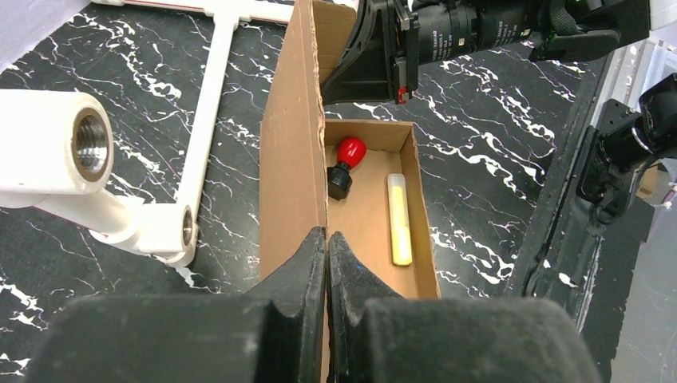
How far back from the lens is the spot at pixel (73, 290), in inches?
14.6

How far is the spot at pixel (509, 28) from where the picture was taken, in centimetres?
29.7

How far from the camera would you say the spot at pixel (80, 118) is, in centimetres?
12.2

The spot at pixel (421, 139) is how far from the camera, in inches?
19.6

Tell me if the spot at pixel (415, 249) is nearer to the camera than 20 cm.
No

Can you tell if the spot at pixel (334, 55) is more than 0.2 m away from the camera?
Yes

